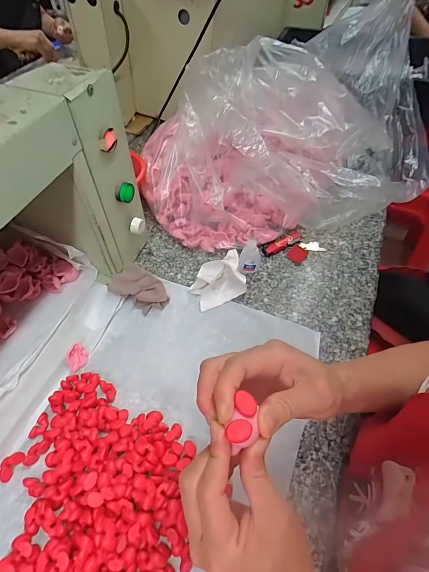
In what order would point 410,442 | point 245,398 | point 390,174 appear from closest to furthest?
1. point 245,398
2. point 410,442
3. point 390,174

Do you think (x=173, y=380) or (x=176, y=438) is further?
(x=173, y=380)

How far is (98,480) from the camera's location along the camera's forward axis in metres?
0.343

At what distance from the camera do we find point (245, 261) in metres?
0.532

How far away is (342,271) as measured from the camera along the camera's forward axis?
557 millimetres

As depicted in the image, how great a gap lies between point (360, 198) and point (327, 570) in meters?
0.493

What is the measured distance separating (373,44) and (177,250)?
553 mm

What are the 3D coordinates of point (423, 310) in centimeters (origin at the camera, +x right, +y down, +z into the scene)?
(42.9, 5.1, 70.0)

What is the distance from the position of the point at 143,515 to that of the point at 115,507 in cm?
2.9

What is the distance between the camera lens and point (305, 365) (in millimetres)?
252

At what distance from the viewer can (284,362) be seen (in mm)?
251

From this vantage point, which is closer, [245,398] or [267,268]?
[245,398]

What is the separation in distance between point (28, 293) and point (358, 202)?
0.536 metres

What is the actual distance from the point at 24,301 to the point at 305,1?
1.183 m

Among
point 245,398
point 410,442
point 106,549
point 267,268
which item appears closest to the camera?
point 245,398

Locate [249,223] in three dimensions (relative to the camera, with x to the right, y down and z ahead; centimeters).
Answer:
(6.0, -11.0, 58.0)

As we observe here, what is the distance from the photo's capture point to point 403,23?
62.4 cm

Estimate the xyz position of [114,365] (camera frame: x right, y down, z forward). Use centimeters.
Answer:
(-13.8, 10.9, 45.6)

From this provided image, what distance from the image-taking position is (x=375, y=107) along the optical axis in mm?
711

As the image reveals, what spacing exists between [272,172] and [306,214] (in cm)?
9.5

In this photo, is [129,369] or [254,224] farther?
[254,224]

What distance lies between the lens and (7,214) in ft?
0.960

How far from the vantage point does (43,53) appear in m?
1.044
